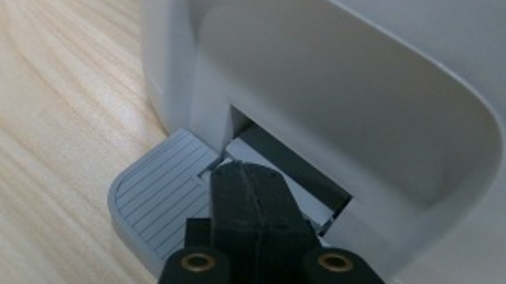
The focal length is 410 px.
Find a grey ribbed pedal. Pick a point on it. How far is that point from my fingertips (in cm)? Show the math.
Where the fingertips would meet: at (238, 202), depth ~ 11.2 cm
Grey ribbed pedal: at (158, 196), depth ~ 11.3 cm
Ahead = object depth - fingertip depth = 11.3 - 11.2 = 0.1 cm
Right of the fingertips ~ -2.2 cm
Down from the fingertips ~ -0.1 cm
Total distance = sqrt(ahead**2 + right**2 + down**2) = sqrt(0.1**2 + (-2.2)**2 + (-0.1)**2) = 2.2 cm
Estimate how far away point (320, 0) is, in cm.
6.4
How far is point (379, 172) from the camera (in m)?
0.087
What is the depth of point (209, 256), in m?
0.072
